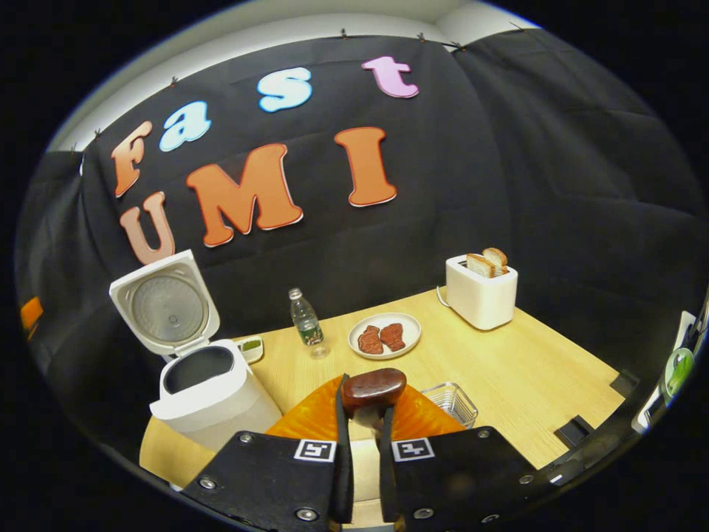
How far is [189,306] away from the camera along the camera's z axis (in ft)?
1.44

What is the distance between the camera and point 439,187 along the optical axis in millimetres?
766

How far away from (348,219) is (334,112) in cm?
43.1

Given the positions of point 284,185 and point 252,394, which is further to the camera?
point 284,185

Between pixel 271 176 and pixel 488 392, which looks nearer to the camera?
pixel 488 392

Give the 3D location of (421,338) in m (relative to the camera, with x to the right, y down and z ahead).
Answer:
(0.177, 0.219, 0.583)

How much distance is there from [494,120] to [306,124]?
73.2 centimetres

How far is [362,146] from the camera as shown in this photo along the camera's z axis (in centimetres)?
68.7

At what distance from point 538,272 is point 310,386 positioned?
2.954 ft

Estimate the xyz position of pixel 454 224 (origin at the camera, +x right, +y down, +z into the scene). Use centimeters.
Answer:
(37.4, -17.6, 81.8)

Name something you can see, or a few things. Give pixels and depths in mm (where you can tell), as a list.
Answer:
- water bottle (308, 322)
- wooden spoon (374, 387): 94 mm

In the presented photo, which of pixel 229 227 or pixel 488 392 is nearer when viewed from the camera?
pixel 488 392

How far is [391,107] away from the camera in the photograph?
647mm

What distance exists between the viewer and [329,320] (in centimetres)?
81.2

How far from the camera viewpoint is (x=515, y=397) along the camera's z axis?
11.67 inches

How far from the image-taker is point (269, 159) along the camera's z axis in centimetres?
64.9

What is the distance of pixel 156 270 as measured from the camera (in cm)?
36.5

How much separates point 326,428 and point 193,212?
33.26 inches
